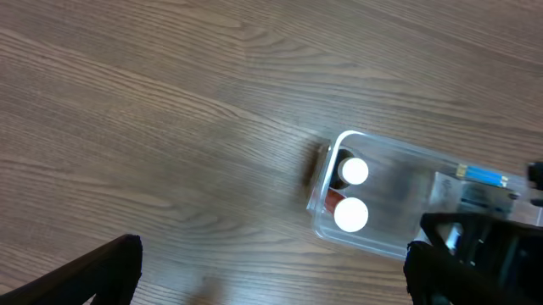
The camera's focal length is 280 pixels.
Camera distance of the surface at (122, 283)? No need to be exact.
Approximately 8 cm.
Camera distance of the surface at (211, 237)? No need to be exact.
Approximately 40 cm.
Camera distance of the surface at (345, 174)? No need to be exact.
Approximately 30 cm.
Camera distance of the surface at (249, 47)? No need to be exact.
Approximately 41 cm.
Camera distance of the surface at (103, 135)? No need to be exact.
Approximately 39 cm.
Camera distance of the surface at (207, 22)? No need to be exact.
Approximately 40 cm.
